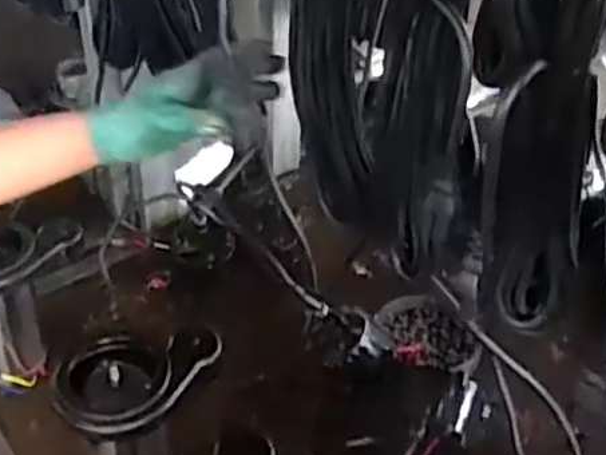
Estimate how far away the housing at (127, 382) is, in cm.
85.1
